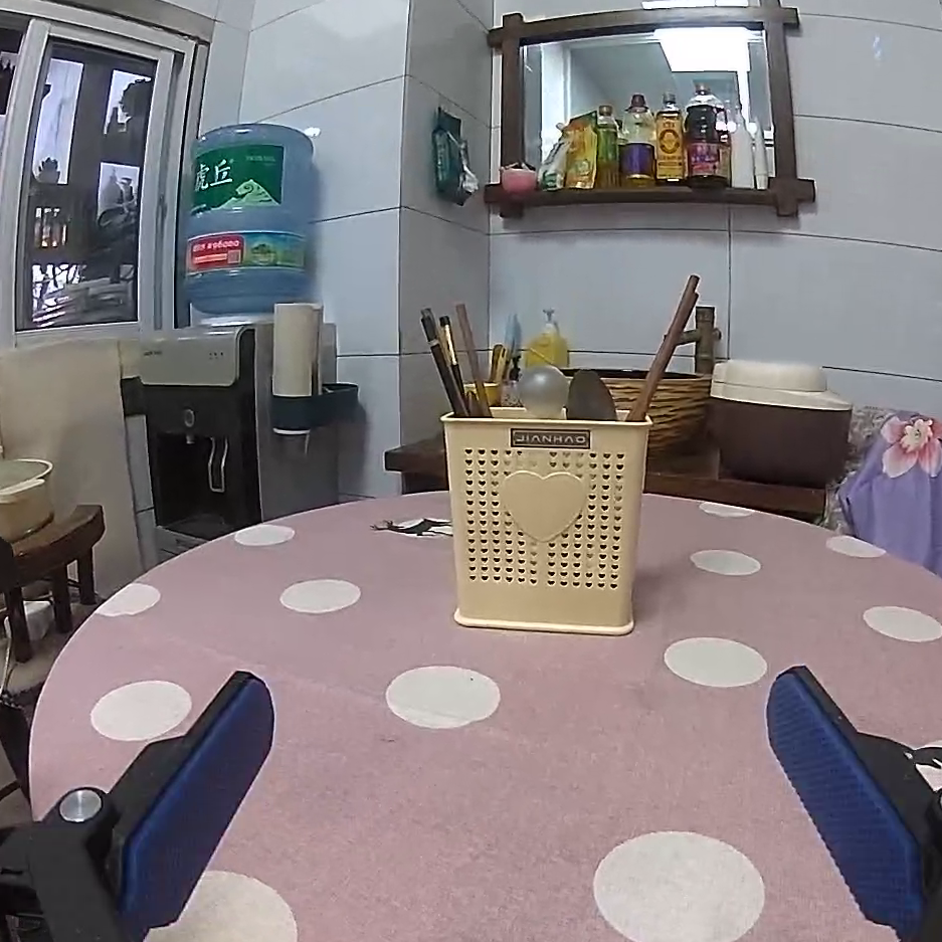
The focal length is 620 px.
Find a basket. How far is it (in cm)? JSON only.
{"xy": [544, 496], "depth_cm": 41.9}
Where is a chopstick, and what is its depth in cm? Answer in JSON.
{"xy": [678, 323], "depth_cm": 43.7}
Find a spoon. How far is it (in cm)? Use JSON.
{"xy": [544, 386], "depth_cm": 43.9}
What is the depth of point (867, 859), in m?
0.066
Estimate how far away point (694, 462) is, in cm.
103.5
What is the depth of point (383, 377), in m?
1.203
